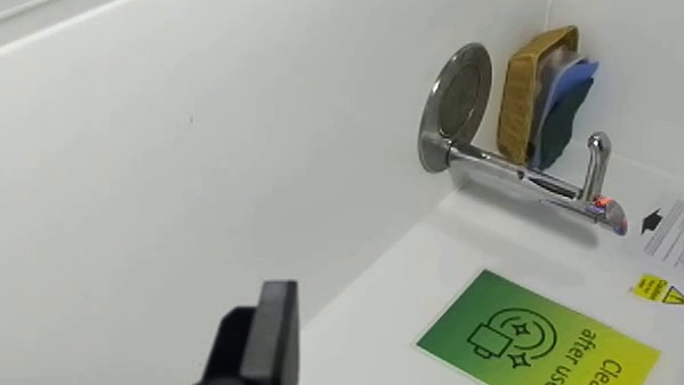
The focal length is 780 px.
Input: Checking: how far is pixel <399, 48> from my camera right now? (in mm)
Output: Roughly 1071 mm from the viewpoint.
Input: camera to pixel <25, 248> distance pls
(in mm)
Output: I'd say 682 mm.
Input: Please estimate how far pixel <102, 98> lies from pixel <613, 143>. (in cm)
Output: I'd say 109.3 cm.
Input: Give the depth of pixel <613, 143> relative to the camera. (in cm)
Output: The depth is 150.2 cm.
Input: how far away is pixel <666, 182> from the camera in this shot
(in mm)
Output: Approximately 1442 mm.
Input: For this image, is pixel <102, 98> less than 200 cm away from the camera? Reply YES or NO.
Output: YES
